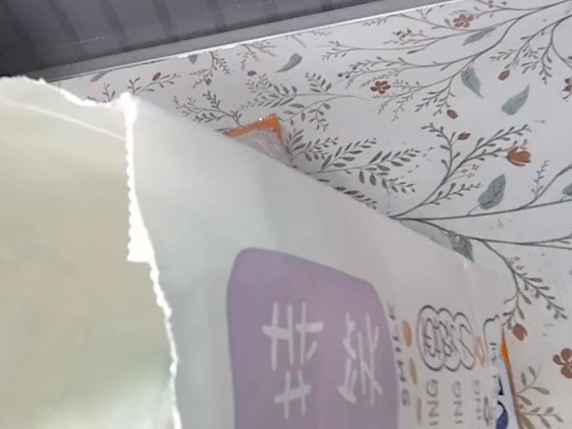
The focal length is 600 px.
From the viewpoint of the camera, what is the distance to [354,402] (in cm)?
12.9

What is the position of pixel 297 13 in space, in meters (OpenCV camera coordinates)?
(0.006, -0.193, 0.634)

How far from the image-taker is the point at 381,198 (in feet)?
1.571

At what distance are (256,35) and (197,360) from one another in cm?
55.1

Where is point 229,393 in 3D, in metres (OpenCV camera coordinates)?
(-0.010, 0.027, 0.093)

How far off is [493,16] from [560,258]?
0.226 metres

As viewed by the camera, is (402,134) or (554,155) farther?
(402,134)

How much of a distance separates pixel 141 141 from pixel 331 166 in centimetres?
40.4

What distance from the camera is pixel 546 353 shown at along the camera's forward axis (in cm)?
39.4

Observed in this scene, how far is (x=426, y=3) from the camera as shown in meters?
0.579

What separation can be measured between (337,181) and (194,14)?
264mm

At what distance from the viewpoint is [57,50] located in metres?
0.671

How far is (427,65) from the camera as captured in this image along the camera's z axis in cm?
53.9

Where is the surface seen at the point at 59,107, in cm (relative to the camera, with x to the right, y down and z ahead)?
(-6.0, -2.6, 15.0)

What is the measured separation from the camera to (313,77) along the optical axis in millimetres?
561

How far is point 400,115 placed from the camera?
517 mm

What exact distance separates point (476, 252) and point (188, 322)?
37.5 centimetres

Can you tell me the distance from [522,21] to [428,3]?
0.082 m

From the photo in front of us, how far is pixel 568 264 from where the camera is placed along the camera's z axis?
422 millimetres
